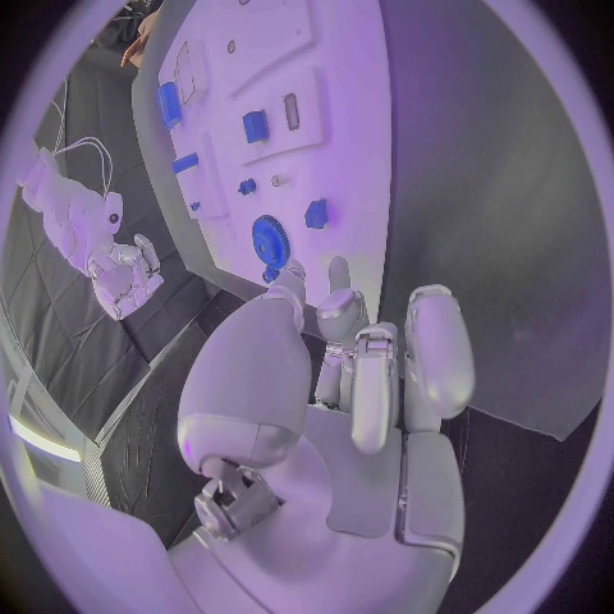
which is nearer, the surface at <280, 260> or the surface at <174, 352>
That would be the surface at <280, 260>.
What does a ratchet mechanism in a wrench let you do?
Turn a fastener without repositioning the wrench
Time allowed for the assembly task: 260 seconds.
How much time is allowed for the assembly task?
The assembly task is allowed 260 seconds.
i need the depth for the gear at <269, 238>
I need it in cm.
It's 19.8 cm away.
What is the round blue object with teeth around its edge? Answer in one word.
Gear
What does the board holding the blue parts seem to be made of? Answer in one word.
Plastic
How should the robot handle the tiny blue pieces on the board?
Pinch them gently between the fingertips and lift them slowly so they don't slip or get lost.
